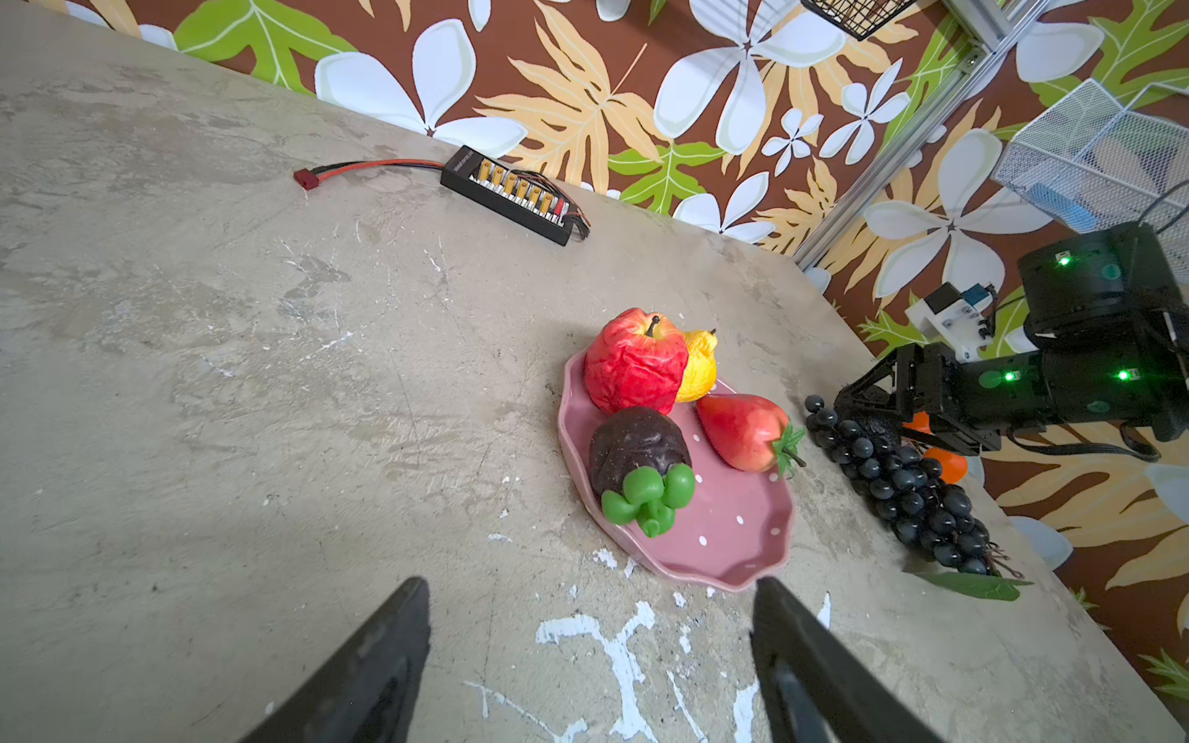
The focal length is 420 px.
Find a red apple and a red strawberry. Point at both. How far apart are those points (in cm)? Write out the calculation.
Red apple: at (638, 357), depth ≈ 26.5 cm
Red strawberry: at (745, 421), depth ≈ 30.7 cm
Offset in the image plane ≈ 9.4 cm
Depth offset = 30.7 - 26.5 = 4.2 cm
Total distance = √(offset in the image plane² + depth offset²) = √(9.4² + 4.2²) = 10.3 cm
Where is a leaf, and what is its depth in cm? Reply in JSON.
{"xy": [666, 184], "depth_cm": 65.7}
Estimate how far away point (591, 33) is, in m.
0.48
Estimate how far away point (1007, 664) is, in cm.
35.2
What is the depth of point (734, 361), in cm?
46.2
